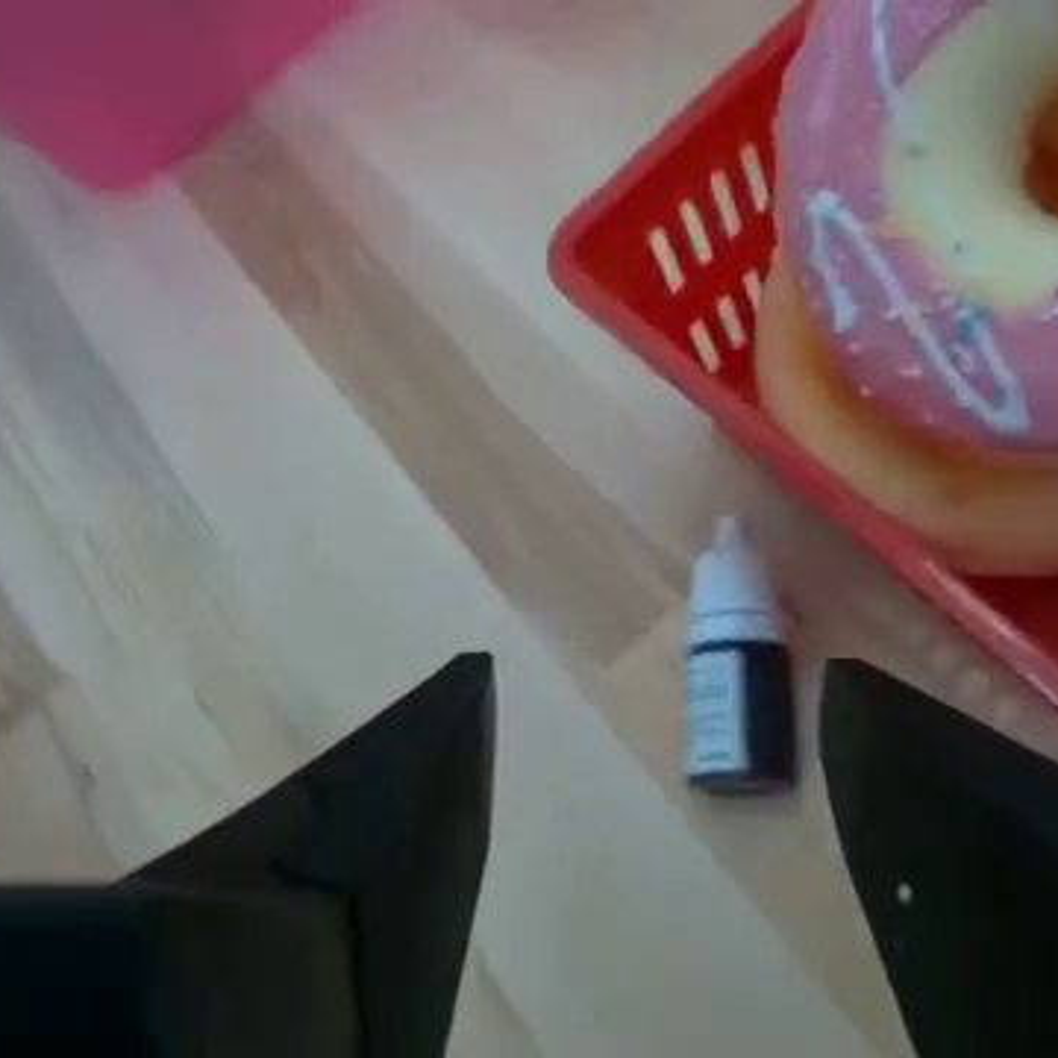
(1) If you push the small dark dropper bottle at 739,697 toward the centre of the photo, on which side of it are you, left or right?
Solution: right
(2) Does moving the small dark dropper bottle at 739,697 to the image centre require increasing its x-coordinate?
Solution: no
